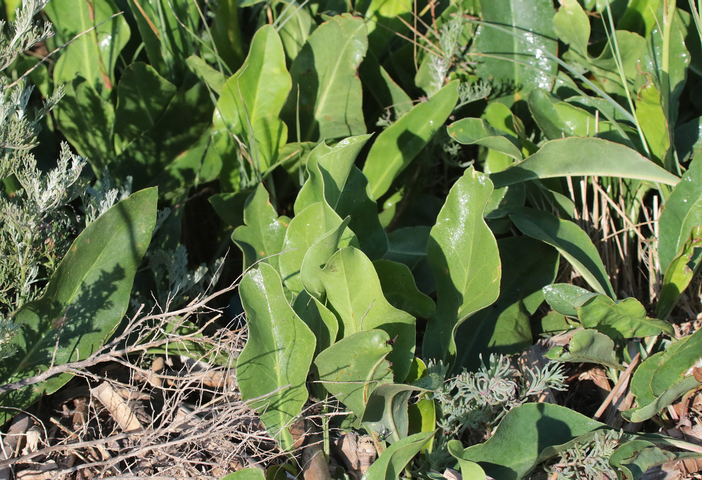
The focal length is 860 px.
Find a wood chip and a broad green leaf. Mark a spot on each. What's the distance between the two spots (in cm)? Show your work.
Wood chip: pixel (117, 407), depth ≈ 65.0 cm
Broad green leaf: pixel (461, 262), depth ≈ 64.6 cm
Offset across the image ≈ 28.0 cm
Depth offset = 65.0 - 64.6 = 0.4 cm
Straight-line distance = √(offset across the image² + depth offset²) = √(28.0² + 0.4²) = 28.0 cm
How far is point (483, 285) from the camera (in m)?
0.631
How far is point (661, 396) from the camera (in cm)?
61.3
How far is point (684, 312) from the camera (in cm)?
72.2
